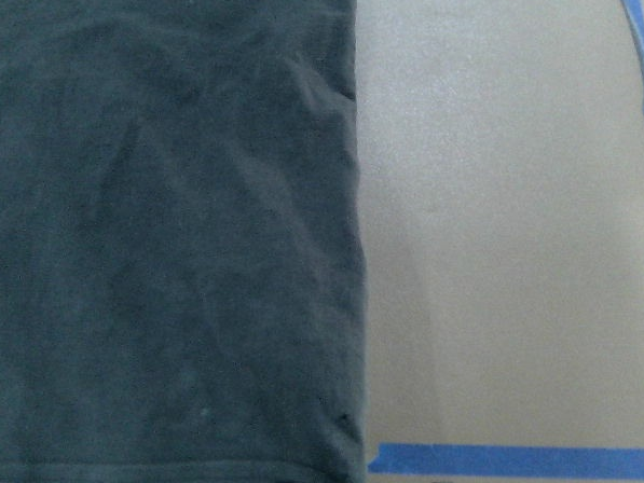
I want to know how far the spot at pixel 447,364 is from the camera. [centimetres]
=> about 18.0 cm
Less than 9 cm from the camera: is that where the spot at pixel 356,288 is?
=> no
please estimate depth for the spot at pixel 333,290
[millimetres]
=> about 170 mm
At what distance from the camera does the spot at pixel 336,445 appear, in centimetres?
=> about 15.2 cm
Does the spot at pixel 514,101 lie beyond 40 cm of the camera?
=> no
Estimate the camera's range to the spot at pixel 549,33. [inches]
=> about 8.9 in
